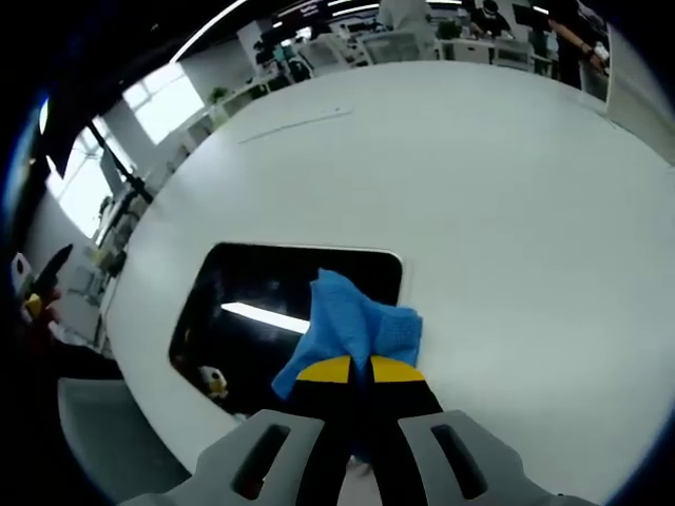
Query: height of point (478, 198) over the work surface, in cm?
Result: It's 0.0 centimetres up.
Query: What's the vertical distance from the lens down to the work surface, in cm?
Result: The camera is at 14.4 centimetres.
